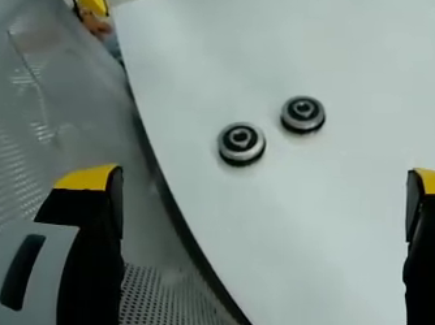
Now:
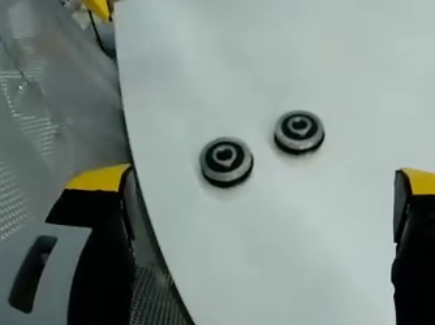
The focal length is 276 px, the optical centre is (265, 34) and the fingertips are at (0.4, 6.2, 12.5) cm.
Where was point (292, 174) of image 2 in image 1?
[300, 152]
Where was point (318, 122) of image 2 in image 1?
[319, 105]
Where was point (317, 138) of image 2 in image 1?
[319, 119]
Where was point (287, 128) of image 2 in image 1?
[292, 110]
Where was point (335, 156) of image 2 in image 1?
[338, 136]
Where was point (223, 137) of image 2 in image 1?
[237, 122]
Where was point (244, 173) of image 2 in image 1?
[258, 152]
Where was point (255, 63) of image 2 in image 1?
[257, 56]
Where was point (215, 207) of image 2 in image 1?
[235, 184]
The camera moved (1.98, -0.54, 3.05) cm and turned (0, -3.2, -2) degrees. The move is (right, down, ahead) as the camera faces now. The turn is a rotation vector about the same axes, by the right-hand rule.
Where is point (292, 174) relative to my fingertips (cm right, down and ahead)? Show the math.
Match in image 1: (300, 152)
Lens distortion: too large to triangulate
Depth by eye ≈ 20.4 cm
Right of the camera ≈ 2.2 cm
Down from the camera ≈ 11.5 cm
Offset = (right, down, depth) - fingertips = (2.2, 11.5, 20.4) - (0.4, 6.2, 12.5) = (1.8, 5.3, 7.9) cm
Between the fingers? no
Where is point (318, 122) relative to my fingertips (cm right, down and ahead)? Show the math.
Match in image 1: (319, 105)
Lens distortion: small
Corrected for the turn = (319, 105) rotated by (0, 3.2, 2) degrees = (333, 108)
Shift in x = 333 - 318 = 15 px
Pixels from centre = 333 - 265 = 68 px
Depth = (focal length * move right - pixels from centre * move ahead) / shift = (276 * 1.98 - 68 * 3.05) / 15 = (546.48 - 207.4) / 15 = 339.08 / 15 = 22.6 cm
Right of the camera ≈ 4.6 cm
Down from the camera ≈ 7.6 cm
Offset = (right, down, depth) - fingertips = (4.6, 7.6, 22.6) - (0.4, 6.2, 12.5) = (4.2, 1.4, 10.1) cm
Between the fingers? no
